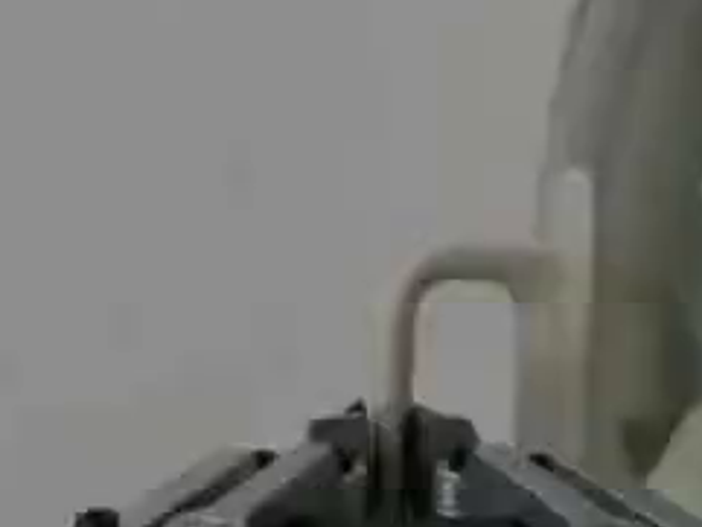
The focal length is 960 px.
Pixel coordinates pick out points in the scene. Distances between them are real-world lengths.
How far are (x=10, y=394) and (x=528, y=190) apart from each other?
0.30 meters

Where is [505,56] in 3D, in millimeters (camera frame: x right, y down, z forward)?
(85, -114, 522)

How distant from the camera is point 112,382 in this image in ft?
1.71

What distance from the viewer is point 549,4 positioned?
0.52m

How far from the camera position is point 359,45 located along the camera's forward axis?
51.9cm

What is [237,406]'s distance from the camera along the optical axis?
526mm

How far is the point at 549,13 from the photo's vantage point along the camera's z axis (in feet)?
1.71

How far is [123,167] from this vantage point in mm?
516

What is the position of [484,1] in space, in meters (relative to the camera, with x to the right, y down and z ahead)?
(0.074, -0.144, 0.520)

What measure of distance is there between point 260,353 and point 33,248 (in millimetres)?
134

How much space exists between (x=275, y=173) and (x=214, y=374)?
0.11 metres

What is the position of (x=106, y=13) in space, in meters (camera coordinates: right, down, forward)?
(-0.133, -0.136, 0.511)

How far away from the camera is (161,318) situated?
20.52 inches

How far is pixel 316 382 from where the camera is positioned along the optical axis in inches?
20.75

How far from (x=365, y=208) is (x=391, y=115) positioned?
2.08 inches

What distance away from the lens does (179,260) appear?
0.52 meters

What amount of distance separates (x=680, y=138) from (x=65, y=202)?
0.33m
